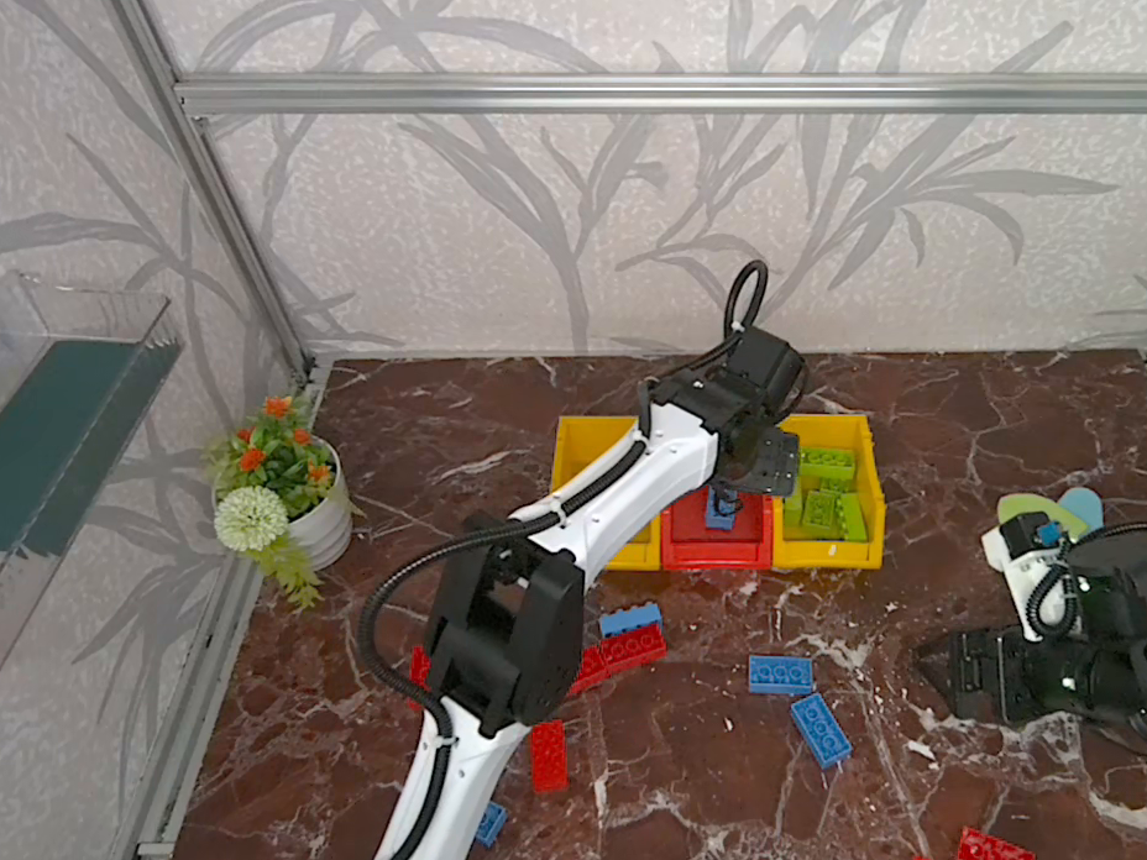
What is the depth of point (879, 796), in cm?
86.4
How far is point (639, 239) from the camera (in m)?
1.131
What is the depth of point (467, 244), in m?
1.135
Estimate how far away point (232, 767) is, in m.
0.883
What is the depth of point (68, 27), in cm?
83.0
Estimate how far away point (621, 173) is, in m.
1.064
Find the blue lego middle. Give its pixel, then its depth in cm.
(785, 675), 92.5 cm
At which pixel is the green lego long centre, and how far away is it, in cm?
(831, 514), 103.3 cm
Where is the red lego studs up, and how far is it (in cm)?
(550, 776), 85.6 cm
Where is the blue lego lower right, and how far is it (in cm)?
(826, 735), 87.8 cm
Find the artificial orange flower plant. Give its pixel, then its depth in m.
(271, 477), 0.924 m
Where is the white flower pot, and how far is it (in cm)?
(325, 528), 95.3 cm
